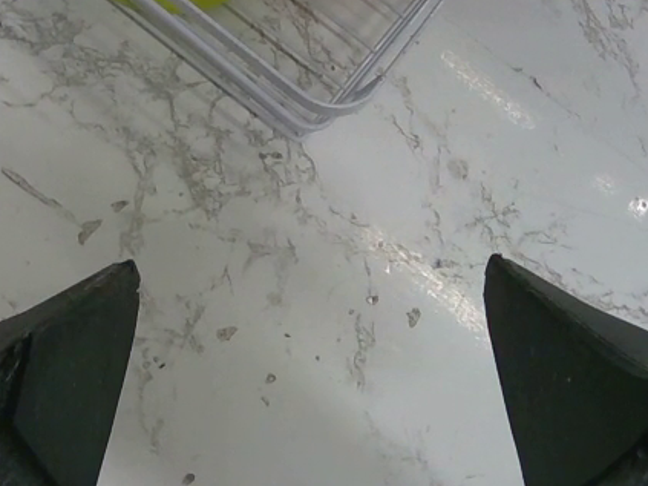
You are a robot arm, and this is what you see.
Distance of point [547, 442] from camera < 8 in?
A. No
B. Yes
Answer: B
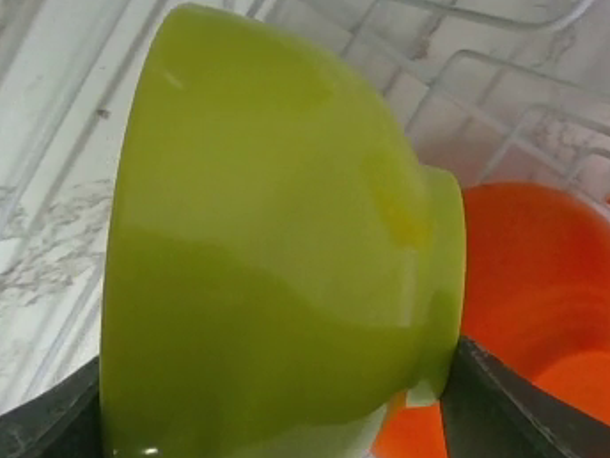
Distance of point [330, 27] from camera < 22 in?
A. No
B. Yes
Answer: B
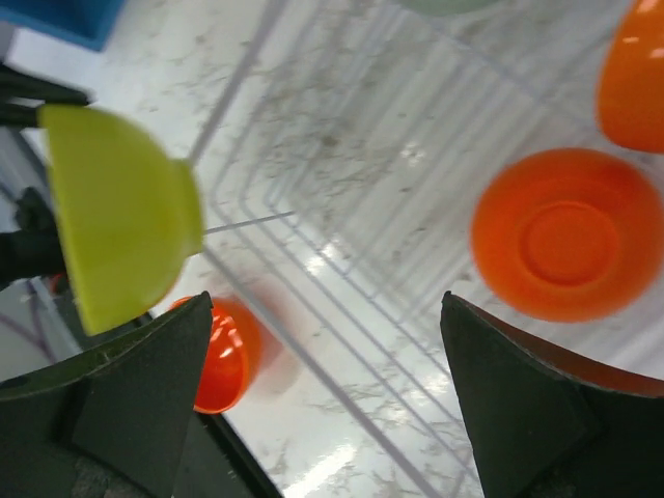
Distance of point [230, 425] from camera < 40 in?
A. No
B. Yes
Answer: B
